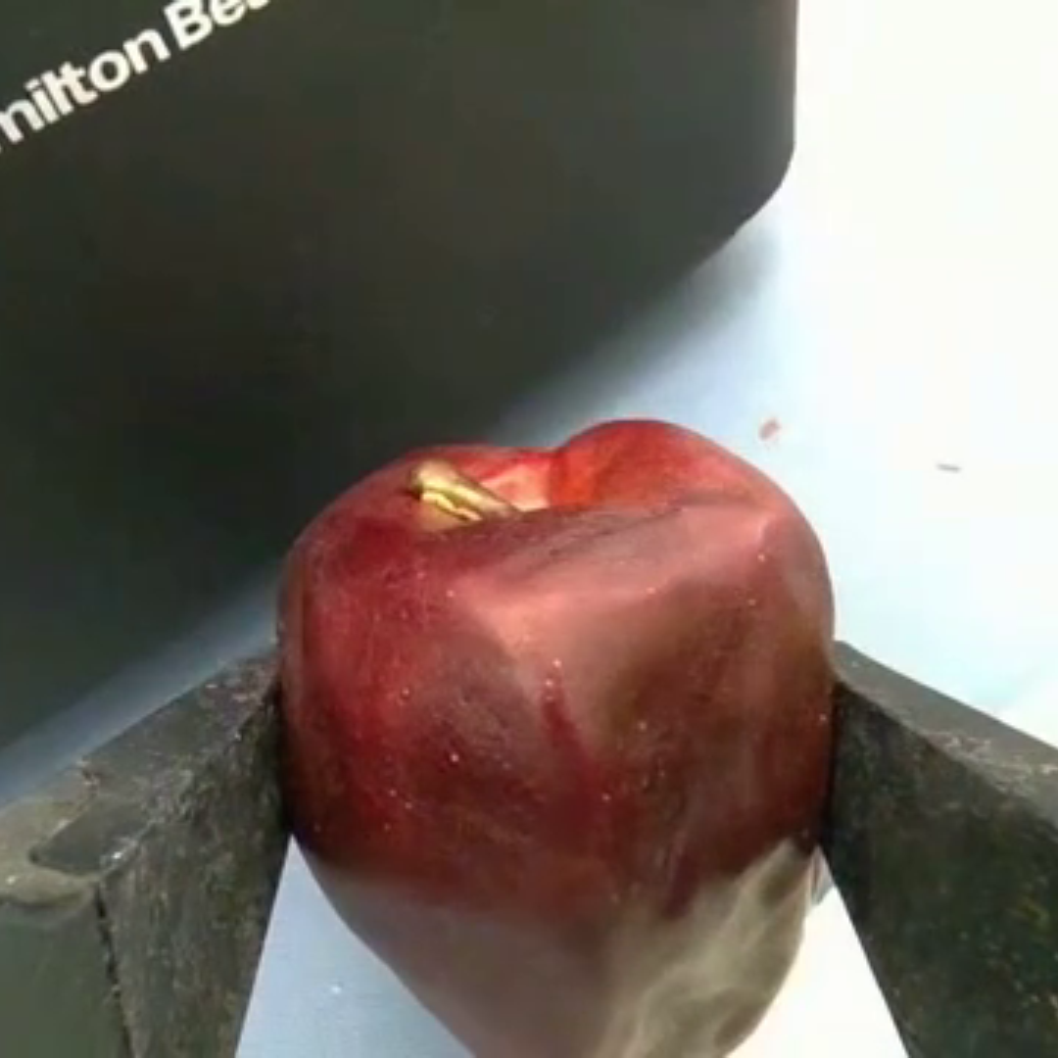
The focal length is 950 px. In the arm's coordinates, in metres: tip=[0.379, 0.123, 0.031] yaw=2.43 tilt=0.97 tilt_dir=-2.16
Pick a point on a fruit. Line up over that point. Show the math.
Fruit: pixel (548, 706)
Spot straight below the gripper: (548, 703)
Offset right in the image ≈ 0.003 m
Offset up in the image ≈ -0.014 m
Image right, in the arm's axes = (cos(yaw), sin(yaw)) = (cos(2.43), sin(2.43)) = (-0.757, 0.653)
Image up, in the arm's axes = (-sin(yaw), cos(yaw)) = (-0.653, -0.757)
Move = offset right × image right + offset up × image up = 0.003 × (-0.757, 0.653) + (-0.014) × (-0.653, -0.757) = (0.007, 0.013) m
New position = tip + move = (0.379, 0.123) + (0.007, 0.013) = (0.386, 0.136) m
Distance to move = √(0.007² + 0.013²) = 0.015 m
Already lined up (within 0.02 m)? 0.015 < 0.02, so yes
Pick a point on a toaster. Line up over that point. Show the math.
Toaster: pixel (42, 324)
Spot straight below the gripper: (548, 703)
Offset right in the image ≈ -0.062 m
Offset up in the image ≈ 0.047 m
Image right, in the arm's axes = (cos(yaw), sin(yaw)) = (cos(2.43), sin(2.43)) = (-0.757, 0.653)
Image up, in the arm's axes = (-sin(yaw), cos(yaw)) = (-0.653, -0.757)
Move = offset right × image right + offset up × image up = -0.062 × (-0.757, 0.653) + 0.047 × (-0.653, -0.757) = (0.016, -0.076) m
New position = tip + move = (0.379, 0.123) + (0.016, -0.076) = (0.395, 0.047) m
Distance to move = √(0.016² + (-0.076)²) = 0.078 m
Already lined up (within 0.02 m)? 0.078 ≥ 0.02, so no
